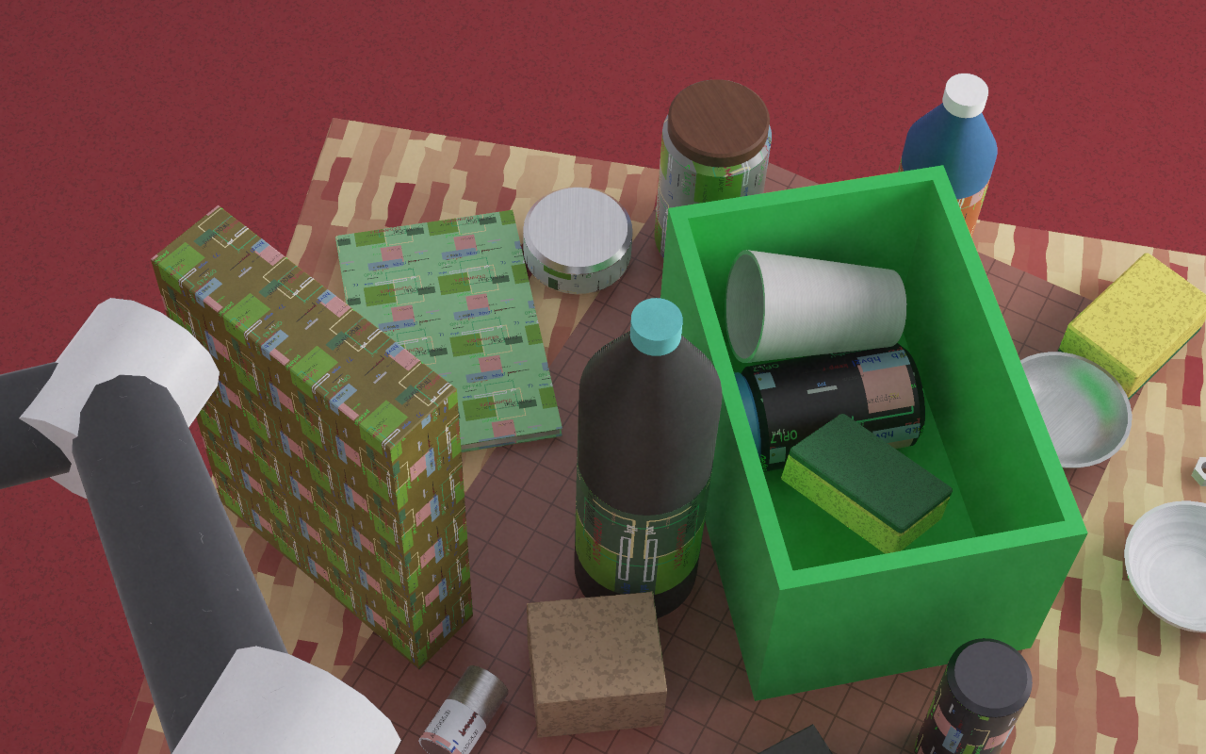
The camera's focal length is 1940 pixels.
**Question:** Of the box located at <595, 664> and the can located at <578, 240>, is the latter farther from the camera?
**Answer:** Yes.

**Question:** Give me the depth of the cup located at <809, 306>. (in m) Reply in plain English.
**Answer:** I'd estimate 1.34 m.

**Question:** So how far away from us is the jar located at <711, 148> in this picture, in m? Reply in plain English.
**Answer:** About 1.40 m.

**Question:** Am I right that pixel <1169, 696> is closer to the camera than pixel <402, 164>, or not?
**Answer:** Yes.

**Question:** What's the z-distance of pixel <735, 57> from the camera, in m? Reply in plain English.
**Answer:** Close to 2.91 m.

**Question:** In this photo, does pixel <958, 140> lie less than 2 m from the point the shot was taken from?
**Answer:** Yes.

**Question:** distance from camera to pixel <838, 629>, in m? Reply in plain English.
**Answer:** Its depth is about 1.26 m.

